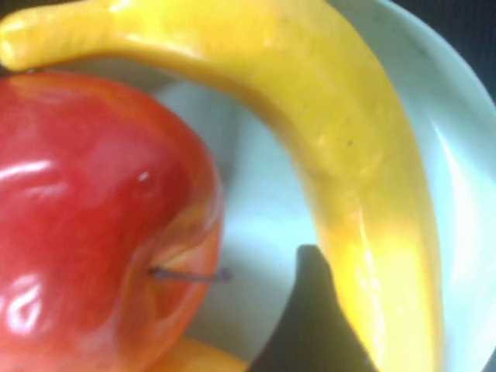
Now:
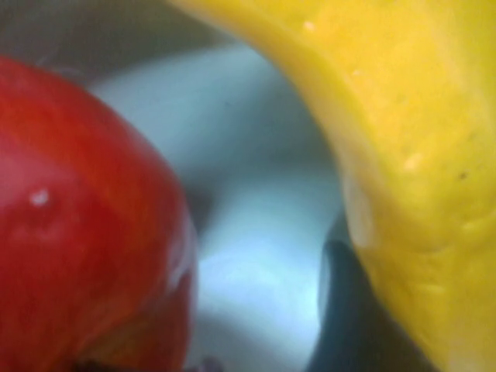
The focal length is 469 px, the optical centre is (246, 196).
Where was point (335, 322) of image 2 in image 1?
on the gripper
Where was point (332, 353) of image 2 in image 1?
on the gripper
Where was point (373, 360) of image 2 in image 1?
on the gripper
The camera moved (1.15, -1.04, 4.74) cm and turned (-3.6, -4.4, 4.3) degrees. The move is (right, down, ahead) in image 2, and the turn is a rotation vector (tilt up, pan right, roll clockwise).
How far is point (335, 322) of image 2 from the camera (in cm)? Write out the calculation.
Same point in image 1: it moves with the camera, so can't triangulate
Depth by eye ≈ 8.0 cm
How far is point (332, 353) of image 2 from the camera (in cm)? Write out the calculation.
Same point in image 1: it moves with the camera, so can't triangulate
Depth by eye ≈ 7.0 cm
